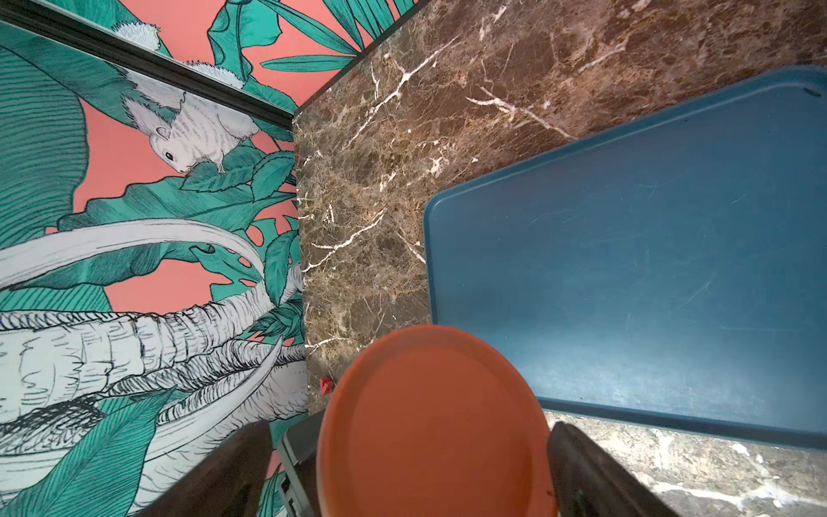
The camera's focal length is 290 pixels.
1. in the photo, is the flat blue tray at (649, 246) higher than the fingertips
yes
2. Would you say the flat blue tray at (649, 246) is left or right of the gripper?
right
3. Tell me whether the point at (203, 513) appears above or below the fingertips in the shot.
below
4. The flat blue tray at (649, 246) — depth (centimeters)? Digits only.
27.6
